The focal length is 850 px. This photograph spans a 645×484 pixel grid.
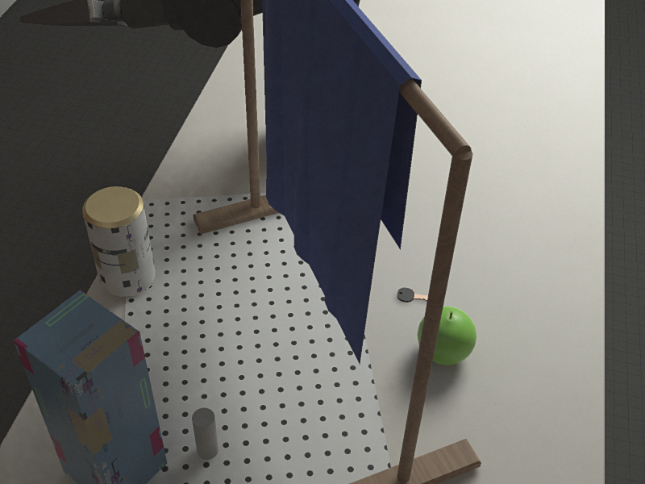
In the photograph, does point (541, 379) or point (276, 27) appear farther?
point (541, 379)

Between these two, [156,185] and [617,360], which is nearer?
[156,185]

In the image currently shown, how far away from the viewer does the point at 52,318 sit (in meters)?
0.70

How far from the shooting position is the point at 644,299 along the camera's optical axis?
187.3cm

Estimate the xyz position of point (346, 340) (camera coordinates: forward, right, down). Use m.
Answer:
(0.961, 0.027, 0.112)

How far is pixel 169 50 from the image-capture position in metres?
2.51

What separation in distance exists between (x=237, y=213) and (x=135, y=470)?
0.39 m

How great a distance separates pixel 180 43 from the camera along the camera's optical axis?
2.54m

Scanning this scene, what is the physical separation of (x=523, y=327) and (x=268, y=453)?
33.5 centimetres

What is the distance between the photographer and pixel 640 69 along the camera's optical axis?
2.50 m

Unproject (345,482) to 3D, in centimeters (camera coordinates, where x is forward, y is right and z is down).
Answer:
(83.8, 2.3, 23.8)

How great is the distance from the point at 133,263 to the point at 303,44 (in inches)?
14.21

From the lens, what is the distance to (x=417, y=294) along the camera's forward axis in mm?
1010

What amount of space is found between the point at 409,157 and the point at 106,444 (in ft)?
1.19

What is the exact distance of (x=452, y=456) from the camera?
848 mm

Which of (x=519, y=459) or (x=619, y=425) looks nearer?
(x=519, y=459)

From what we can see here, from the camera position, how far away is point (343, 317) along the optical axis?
0.81 m
